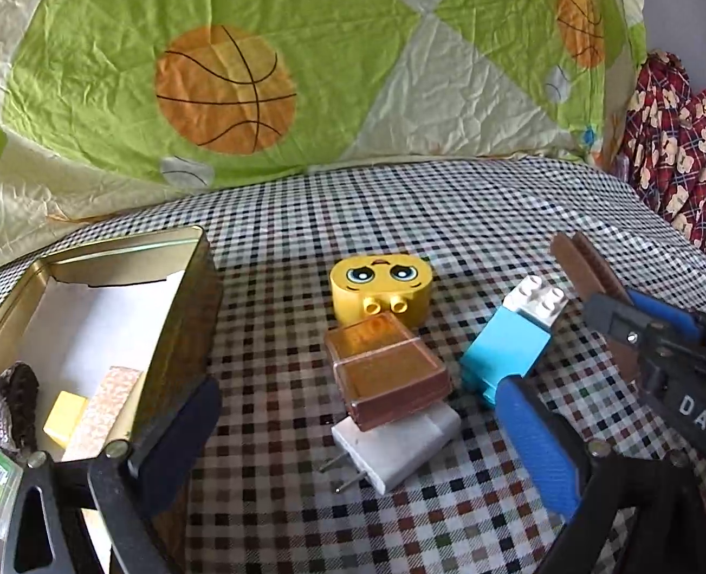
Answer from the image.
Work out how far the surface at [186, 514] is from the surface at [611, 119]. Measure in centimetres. ~85.7 cm
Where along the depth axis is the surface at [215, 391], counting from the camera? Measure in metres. About 0.099 m.
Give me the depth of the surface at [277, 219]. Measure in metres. Depth: 0.322 m.
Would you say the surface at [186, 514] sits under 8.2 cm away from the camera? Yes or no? no
